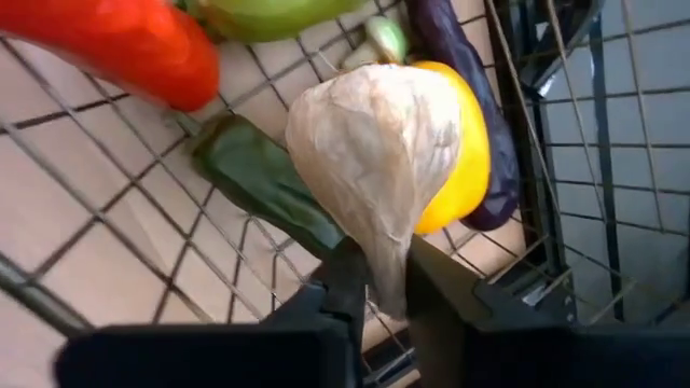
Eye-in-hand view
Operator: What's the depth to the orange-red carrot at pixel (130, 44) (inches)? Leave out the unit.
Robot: 4.4
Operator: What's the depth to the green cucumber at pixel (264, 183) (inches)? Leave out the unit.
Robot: 6.9
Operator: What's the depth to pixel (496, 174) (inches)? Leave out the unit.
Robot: 8.1
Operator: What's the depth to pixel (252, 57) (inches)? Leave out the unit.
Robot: 7.3
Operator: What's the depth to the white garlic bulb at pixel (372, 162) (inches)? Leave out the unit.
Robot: 3.4
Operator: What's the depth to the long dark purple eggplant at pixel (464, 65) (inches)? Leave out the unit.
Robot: 7.4
